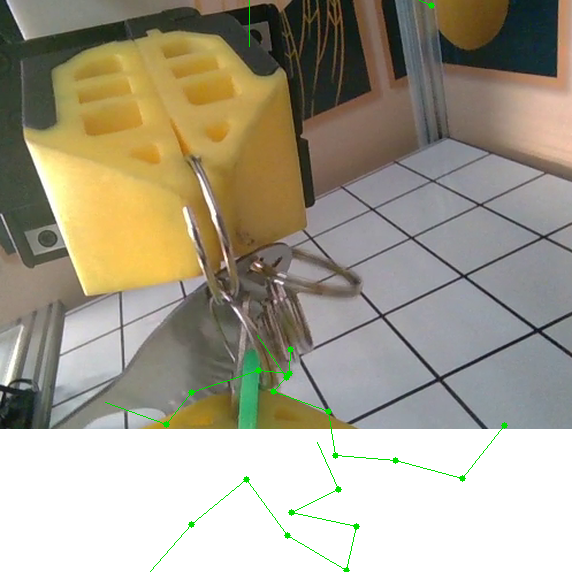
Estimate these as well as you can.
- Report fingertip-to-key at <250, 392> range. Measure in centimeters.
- 2 centimetres.
